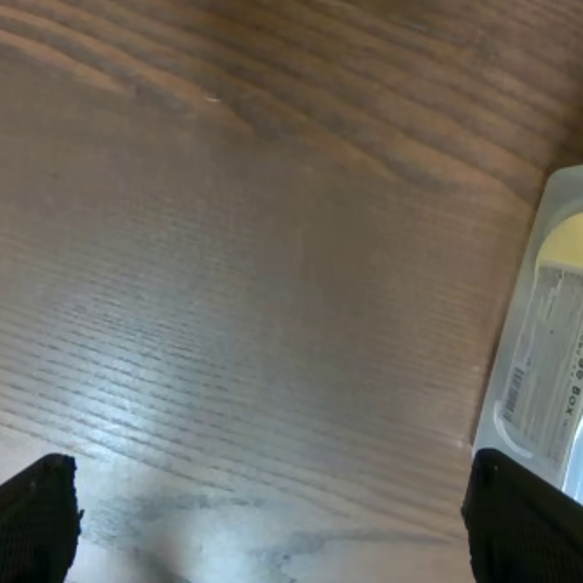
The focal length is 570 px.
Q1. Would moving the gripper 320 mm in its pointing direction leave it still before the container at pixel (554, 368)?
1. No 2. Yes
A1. 1

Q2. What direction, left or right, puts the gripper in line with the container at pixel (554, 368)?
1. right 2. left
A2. 1

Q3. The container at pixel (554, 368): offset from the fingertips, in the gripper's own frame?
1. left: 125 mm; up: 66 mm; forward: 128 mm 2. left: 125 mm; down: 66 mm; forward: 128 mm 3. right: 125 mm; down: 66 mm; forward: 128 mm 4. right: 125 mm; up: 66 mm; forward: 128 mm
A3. 3

